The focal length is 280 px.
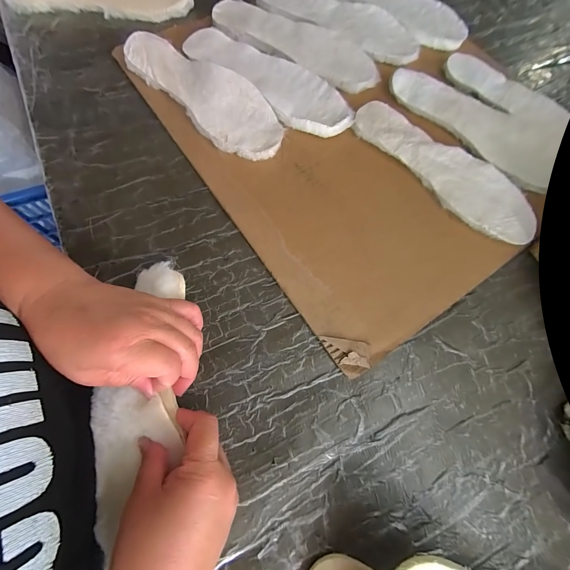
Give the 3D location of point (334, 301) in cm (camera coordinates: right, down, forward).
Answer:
(5.8, 1.9, 33.1)

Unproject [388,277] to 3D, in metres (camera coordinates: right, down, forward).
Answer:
(0.127, -0.010, 0.343)

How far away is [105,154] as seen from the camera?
0.38 m

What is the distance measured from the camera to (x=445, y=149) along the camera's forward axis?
386mm

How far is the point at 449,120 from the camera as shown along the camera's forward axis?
1.349ft

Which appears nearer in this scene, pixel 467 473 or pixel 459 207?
pixel 467 473

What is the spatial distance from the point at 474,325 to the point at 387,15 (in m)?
0.52

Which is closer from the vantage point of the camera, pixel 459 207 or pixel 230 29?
pixel 459 207

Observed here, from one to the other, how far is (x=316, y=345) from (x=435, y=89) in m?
0.42

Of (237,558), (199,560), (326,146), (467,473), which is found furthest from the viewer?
(326,146)

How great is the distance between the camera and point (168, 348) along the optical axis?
0.22 metres

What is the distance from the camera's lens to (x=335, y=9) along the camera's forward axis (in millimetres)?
473

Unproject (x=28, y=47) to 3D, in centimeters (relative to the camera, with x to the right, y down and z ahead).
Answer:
(-39.2, -36.3, 42.9)

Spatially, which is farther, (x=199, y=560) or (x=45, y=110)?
(x=45, y=110)

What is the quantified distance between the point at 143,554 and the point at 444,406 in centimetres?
28.9

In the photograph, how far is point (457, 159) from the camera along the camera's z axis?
38.6cm

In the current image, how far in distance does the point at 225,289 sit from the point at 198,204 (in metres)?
0.12

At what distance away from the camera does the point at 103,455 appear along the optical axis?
23.7cm

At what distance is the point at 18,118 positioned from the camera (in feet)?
1.77

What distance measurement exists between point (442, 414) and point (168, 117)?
51.5 cm

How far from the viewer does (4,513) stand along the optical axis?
0.482 feet

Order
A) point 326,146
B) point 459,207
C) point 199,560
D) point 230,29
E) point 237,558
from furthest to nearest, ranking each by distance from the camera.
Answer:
point 230,29 → point 326,146 → point 459,207 → point 237,558 → point 199,560

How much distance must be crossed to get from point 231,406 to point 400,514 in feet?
0.62
